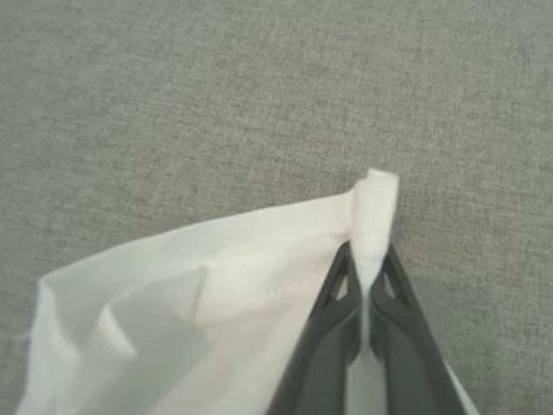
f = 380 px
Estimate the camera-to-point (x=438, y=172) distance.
4.4 inches
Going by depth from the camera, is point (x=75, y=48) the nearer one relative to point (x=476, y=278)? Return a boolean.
false
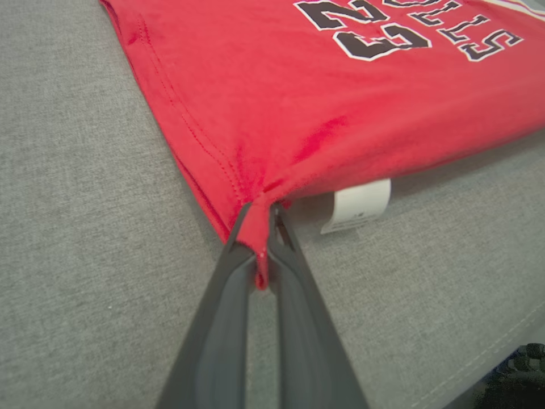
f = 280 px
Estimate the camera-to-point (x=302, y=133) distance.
5.8 inches
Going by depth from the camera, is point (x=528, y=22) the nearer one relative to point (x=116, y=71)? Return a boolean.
false
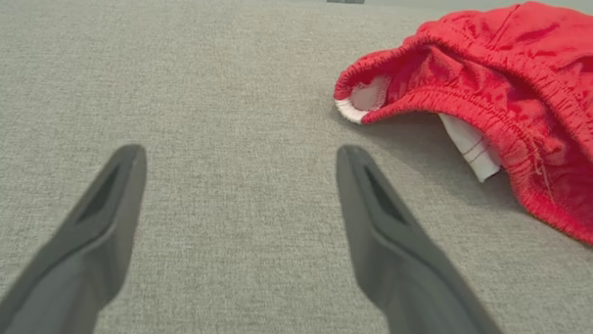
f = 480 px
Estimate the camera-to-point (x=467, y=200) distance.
10.7 inches
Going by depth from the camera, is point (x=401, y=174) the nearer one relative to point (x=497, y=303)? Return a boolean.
false
